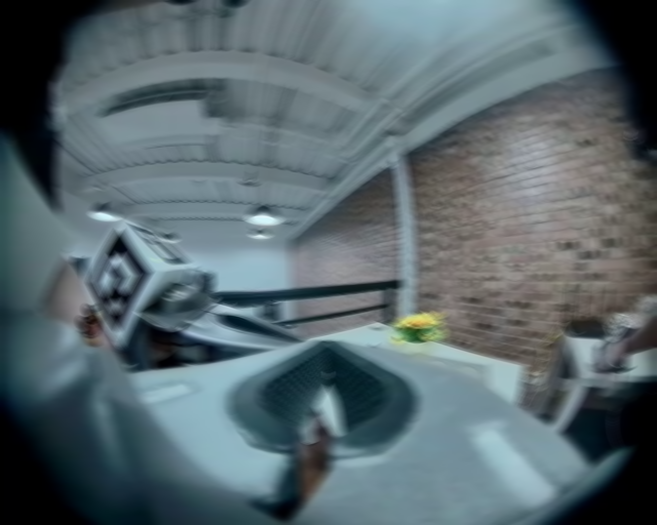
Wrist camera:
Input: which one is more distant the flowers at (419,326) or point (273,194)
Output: point (273,194)
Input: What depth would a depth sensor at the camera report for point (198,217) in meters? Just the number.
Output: 4.25
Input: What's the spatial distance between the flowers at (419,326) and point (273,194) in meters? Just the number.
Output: 3.98
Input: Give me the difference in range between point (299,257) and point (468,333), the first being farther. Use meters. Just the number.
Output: 4.15
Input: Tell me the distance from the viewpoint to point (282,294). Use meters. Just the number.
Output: 1.00
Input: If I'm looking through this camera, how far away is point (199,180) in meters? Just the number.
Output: 2.43
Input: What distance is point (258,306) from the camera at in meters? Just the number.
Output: 6.24
